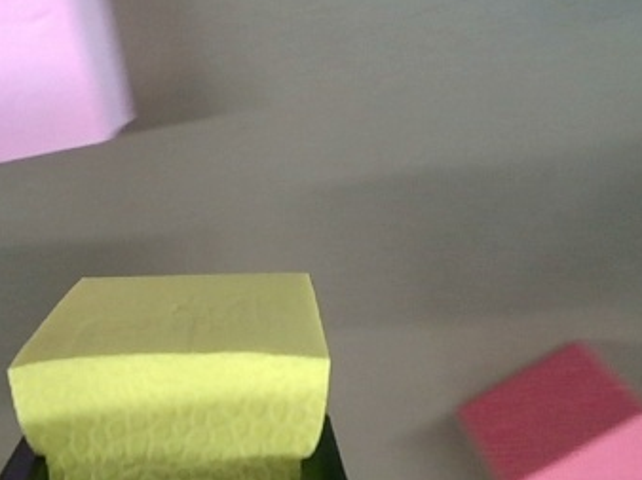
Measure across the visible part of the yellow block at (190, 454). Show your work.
Actual span ≈ 4.9 cm
Edges: (48, 458), (310, 452)
Span in the image = sqrt((310 - 48)^2 + (458 - 452)^2) = 262 px
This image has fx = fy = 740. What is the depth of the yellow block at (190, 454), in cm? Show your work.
Distance from the camera = focal length * actual span / span in the image = 740 * 4.9 / 262 = 13.8 cm
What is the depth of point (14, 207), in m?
0.30
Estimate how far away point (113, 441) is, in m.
0.14
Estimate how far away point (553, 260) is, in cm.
30.5
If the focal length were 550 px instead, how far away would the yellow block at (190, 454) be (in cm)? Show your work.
Distance from the camera = focal length * actual span / span in the image = 550 * 4.9 / 262 = 10.3 cm
